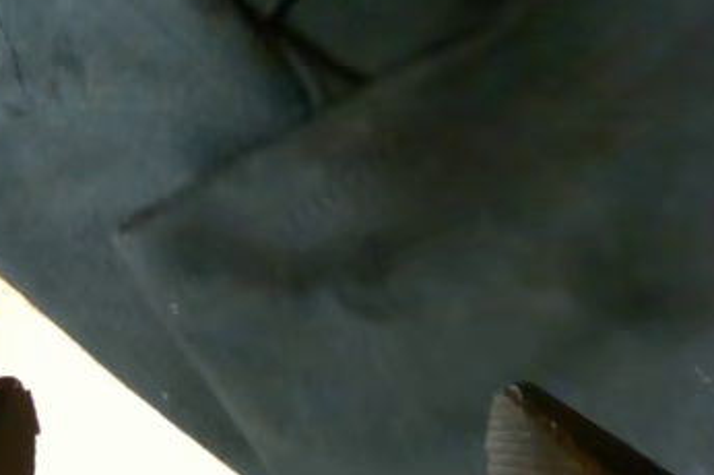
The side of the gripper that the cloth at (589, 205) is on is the right.
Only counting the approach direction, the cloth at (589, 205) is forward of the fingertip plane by 5 cm.
